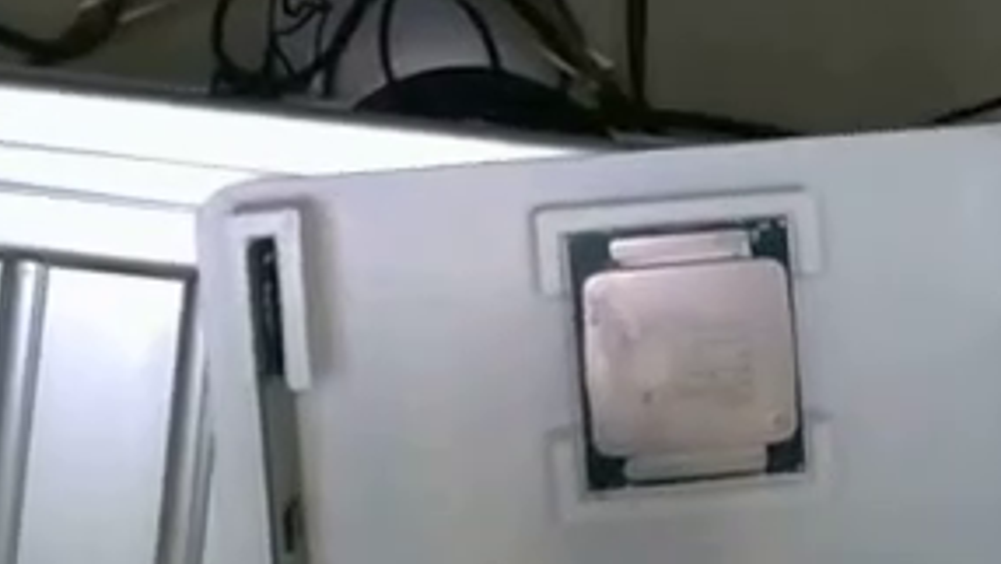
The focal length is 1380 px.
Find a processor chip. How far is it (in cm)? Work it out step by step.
Position in the image: (680, 306)
Edge pixels: (676, 228), (699, 479)
Size in the image = sqrt((699 - 676)^2 + (479 - 228)^2) = 252 px
Actual size: about 5.1 cm
Depth = focal length * actual size / size in the image = 1380 * 5.1 / 252 = 27.9 cm
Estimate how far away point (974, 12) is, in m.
1.17
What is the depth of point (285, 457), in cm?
27.8
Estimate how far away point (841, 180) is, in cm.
29.0
